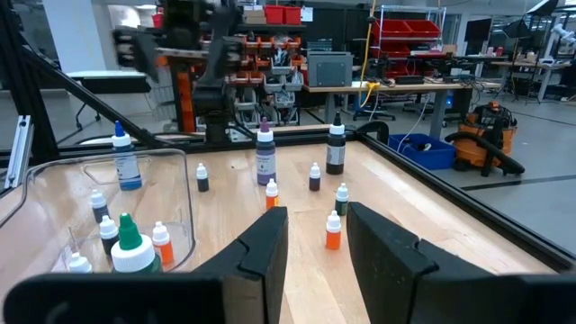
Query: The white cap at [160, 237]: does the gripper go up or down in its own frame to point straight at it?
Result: down
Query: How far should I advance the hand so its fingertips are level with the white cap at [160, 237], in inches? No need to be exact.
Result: 7
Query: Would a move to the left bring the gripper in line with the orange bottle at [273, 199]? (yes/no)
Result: Yes.
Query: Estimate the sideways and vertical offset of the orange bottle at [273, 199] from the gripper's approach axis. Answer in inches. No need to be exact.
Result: left 1, then down 6
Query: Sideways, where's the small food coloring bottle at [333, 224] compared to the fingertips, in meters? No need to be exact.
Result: right 0.04
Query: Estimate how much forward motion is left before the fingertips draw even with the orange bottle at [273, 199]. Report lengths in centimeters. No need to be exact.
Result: 30
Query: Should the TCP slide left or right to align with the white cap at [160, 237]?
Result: left
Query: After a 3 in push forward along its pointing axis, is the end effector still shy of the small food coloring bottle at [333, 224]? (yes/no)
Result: Yes.
